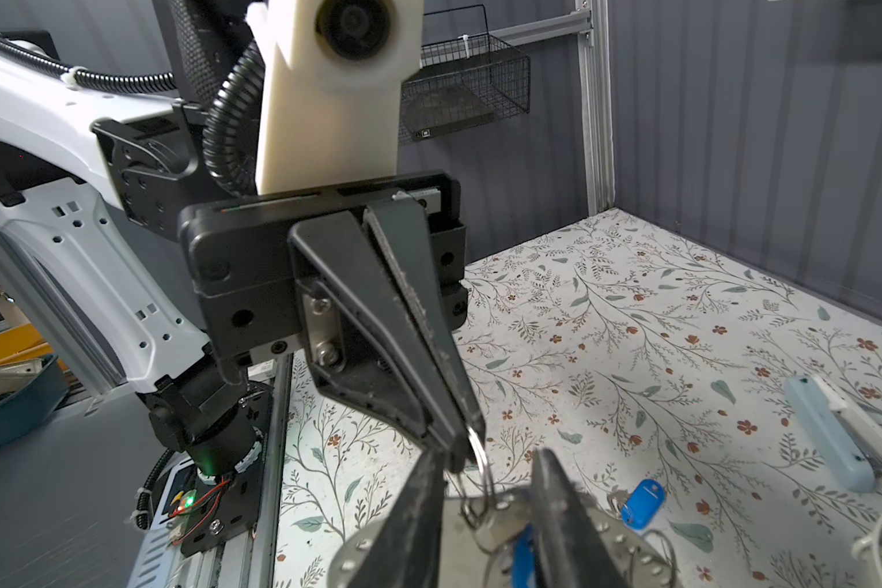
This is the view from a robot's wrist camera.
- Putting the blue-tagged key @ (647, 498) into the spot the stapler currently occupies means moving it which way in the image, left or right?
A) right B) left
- A) right
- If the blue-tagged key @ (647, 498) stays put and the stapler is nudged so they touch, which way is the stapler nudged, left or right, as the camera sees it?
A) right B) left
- B) left
